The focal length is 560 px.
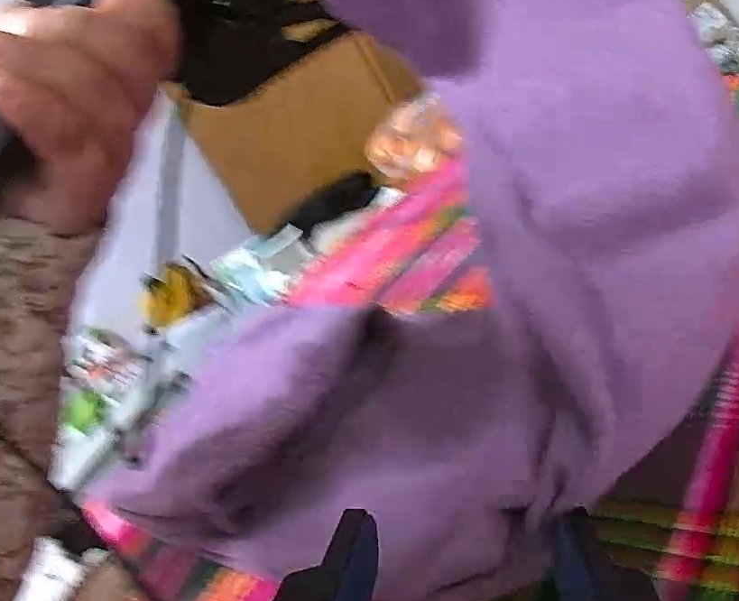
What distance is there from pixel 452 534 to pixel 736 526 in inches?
3.81

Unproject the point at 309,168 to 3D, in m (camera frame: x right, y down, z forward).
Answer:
(-0.177, -0.374, 1.534)

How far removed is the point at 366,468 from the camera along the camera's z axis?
0.792 feet

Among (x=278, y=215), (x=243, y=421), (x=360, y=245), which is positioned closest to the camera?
(x=243, y=421)

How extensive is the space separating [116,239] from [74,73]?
5.398 ft

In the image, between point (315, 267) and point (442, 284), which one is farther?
point (315, 267)

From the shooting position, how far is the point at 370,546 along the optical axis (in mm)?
106

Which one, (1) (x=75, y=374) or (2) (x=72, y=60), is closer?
(2) (x=72, y=60)

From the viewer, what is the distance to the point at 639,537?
0.14 metres

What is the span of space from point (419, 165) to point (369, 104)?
1.130 ft

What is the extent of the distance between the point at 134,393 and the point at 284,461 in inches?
42.66

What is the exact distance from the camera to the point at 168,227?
1.72 metres

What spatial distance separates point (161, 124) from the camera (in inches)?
68.71

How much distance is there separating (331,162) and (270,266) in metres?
0.62

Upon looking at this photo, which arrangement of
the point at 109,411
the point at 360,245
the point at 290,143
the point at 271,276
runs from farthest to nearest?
the point at 290,143
the point at 109,411
the point at 271,276
the point at 360,245

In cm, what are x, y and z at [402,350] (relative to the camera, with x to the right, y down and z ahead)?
(1.8, 2.7, 30.1)

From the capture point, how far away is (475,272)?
1.271ft

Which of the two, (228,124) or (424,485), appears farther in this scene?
(228,124)

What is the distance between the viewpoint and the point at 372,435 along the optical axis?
10.23 inches

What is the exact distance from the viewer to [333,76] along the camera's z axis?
1.29 meters

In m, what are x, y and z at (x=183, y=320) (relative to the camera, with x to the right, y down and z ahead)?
(-0.510, 0.044, 1.458)

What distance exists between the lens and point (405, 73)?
130.5 centimetres

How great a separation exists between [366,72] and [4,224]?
1.20 meters
